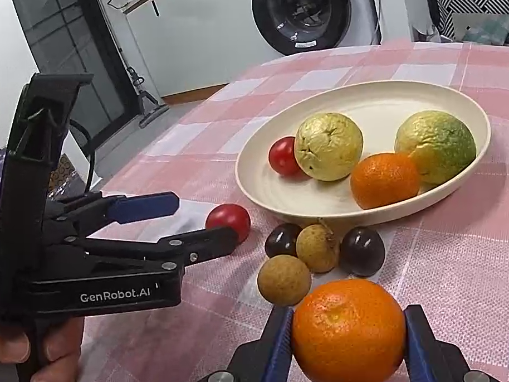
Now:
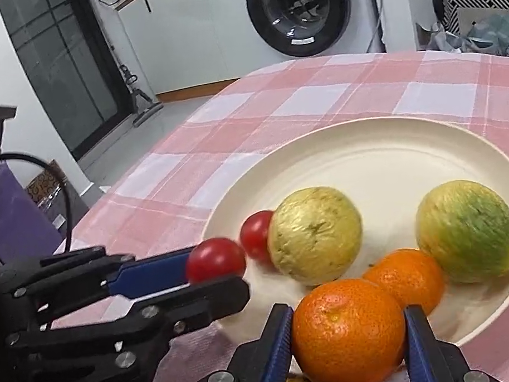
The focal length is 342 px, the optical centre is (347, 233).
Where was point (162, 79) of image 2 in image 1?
[168, 81]
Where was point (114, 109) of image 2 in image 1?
[121, 109]
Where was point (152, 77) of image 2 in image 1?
[159, 80]
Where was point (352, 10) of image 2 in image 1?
[352, 15]
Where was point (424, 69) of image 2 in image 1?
[414, 55]
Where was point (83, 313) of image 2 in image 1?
[119, 237]
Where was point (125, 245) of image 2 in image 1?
[159, 185]
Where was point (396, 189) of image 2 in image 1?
[388, 127]
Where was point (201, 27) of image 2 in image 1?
[208, 31]
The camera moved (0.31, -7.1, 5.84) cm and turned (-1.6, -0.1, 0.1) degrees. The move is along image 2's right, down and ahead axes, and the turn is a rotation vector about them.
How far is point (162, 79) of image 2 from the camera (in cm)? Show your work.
Match in image 1: (168, 81)
Lens distortion: too large to triangulate
Depth by eye: about 194.4 cm
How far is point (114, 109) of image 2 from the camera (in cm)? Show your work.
Match in image 1: (121, 109)
Lens distortion: too large to triangulate
Depth by eye: about 188.1 cm
